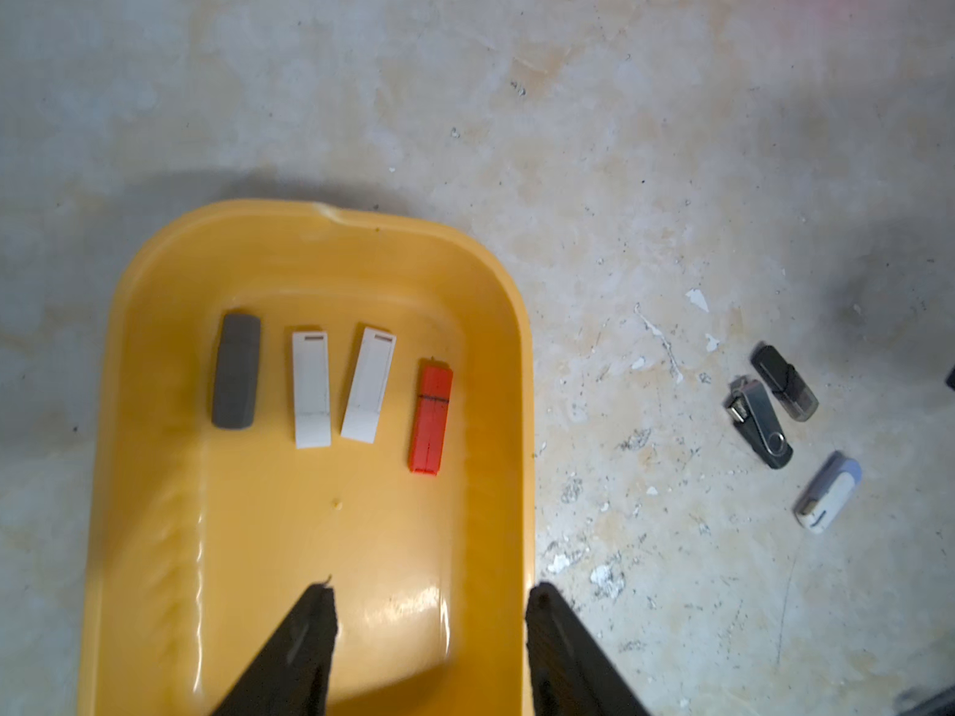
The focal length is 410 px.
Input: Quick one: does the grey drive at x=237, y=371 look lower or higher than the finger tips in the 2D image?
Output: Higher.
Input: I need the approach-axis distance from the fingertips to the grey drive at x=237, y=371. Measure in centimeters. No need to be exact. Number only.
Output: 12
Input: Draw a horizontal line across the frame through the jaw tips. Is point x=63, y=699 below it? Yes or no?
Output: Yes.
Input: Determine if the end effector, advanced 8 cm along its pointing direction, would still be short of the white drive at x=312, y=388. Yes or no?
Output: Yes.
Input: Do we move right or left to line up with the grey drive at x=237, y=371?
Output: left
